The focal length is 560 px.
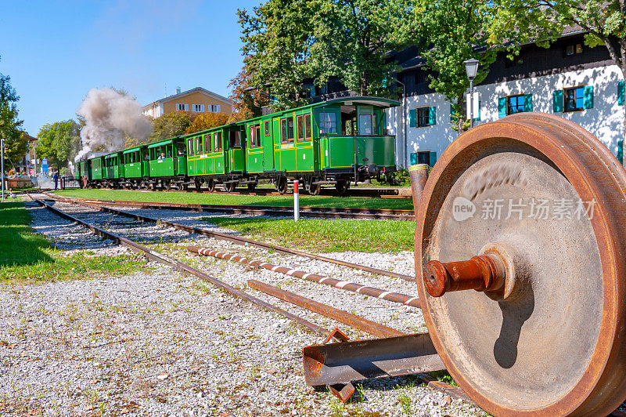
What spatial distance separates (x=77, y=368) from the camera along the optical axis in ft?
11.6

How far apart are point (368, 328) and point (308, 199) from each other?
51.4 feet

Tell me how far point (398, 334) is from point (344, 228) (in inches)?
270

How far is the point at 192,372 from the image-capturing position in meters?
3.38

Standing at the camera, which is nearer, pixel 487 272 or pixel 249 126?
pixel 487 272

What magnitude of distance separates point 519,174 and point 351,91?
36584 mm

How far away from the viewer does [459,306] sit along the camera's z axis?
8.67 feet

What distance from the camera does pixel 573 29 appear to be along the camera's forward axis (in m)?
26.7

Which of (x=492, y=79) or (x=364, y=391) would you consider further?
(x=492, y=79)

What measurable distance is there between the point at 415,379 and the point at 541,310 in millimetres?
1128

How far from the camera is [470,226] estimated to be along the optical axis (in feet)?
8.68

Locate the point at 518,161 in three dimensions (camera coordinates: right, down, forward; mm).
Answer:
(854, -194, 2316)

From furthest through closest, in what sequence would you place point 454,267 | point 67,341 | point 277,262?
point 277,262
point 67,341
point 454,267

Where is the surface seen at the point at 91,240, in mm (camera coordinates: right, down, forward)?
(-4359, 623, 10945)

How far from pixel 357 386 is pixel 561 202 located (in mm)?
1548

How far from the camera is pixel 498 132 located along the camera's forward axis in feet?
7.32

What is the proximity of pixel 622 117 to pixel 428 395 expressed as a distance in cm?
2684

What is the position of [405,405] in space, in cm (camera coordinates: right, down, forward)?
(46, 98, 278)

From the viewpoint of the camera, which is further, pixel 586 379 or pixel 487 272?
pixel 487 272

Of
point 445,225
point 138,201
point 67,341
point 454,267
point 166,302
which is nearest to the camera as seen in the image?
point 454,267

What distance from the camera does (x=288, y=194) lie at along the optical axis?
2295cm

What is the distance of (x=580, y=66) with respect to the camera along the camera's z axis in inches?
1058

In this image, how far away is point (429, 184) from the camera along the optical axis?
274 cm
